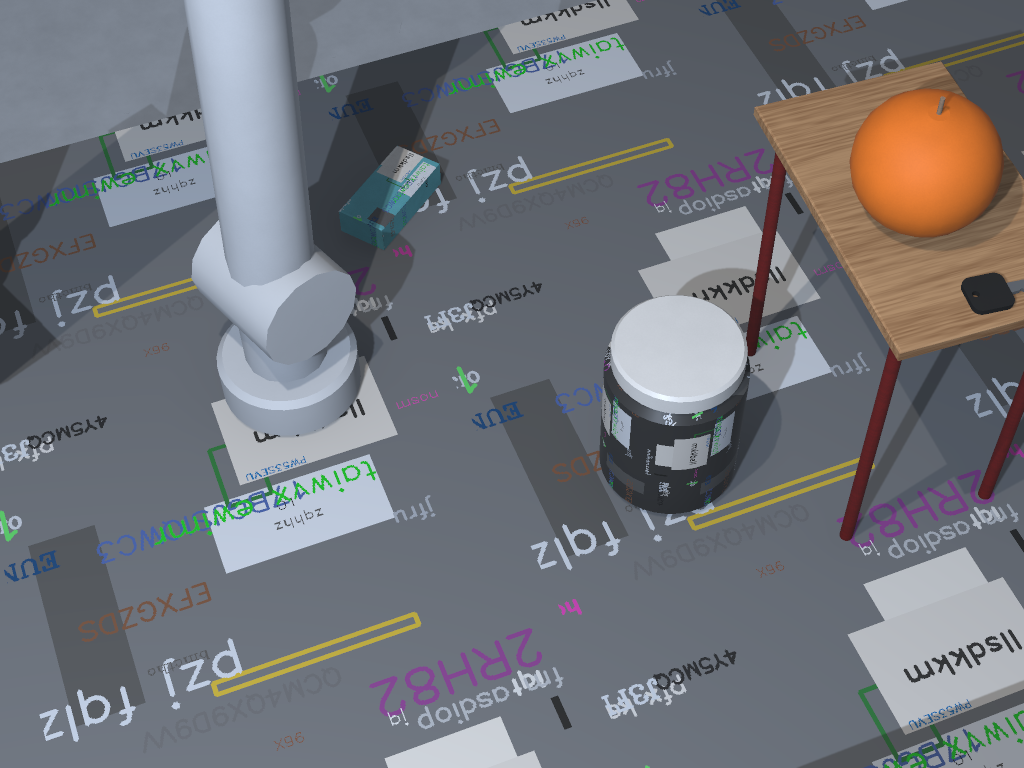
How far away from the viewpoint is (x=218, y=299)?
1.010 meters

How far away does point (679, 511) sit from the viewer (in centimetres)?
102.9

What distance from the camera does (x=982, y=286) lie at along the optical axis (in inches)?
34.27

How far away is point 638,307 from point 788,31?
0.407 metres

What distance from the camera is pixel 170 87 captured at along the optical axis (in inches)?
98.68

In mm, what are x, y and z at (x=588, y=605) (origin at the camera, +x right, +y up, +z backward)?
(45, -130, -1001)

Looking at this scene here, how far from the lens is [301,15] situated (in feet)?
8.522

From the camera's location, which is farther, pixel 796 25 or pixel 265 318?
pixel 796 25

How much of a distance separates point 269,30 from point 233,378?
0.278 meters

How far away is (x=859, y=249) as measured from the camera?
891 mm

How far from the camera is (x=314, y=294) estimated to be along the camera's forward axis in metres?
0.993

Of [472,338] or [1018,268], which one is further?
[472,338]

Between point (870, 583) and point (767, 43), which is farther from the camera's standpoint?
point (767, 43)

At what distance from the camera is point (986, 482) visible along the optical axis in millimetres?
1028

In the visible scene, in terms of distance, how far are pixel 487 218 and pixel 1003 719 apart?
0.479 metres

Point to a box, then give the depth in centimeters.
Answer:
(390,197), 116.8 centimeters

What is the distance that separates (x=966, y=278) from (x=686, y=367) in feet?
0.540

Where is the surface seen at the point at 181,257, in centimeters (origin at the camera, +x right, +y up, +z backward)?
(-22.6, 8.6, -116.6)
